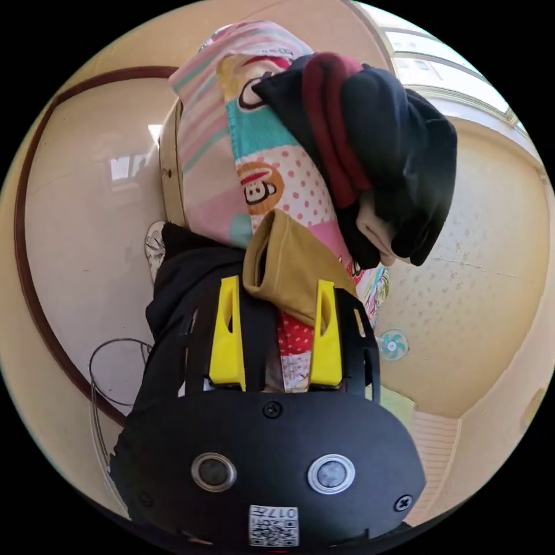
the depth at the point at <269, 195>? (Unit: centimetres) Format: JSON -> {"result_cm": 24}
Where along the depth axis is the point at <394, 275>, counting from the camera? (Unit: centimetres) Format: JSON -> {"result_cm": 167}
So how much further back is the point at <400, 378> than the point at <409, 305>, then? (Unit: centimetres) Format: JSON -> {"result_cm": 32}
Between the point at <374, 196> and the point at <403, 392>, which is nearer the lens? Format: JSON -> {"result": "point at <374, 196>"}
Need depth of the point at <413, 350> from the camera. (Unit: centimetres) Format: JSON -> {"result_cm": 173}
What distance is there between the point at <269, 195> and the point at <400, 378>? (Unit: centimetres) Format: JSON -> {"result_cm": 313}
